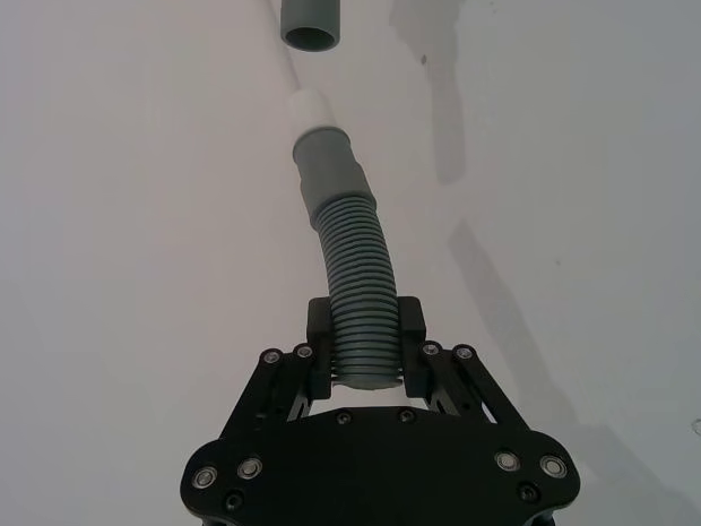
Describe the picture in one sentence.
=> A black gripper holds a grey ribbed hose with a smooth end fitting over a pale surface, with the open end of another grey tube at the top.
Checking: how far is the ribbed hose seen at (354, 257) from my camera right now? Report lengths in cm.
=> The depth is 16.6 centimeters.
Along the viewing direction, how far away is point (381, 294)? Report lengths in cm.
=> It's 16.2 centimeters away.
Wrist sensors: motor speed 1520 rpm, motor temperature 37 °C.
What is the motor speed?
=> The motor speed is 1520 rpm.
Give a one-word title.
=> Hose
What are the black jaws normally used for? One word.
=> Gripping
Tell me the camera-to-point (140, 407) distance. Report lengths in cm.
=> About 36.9 centimeters.
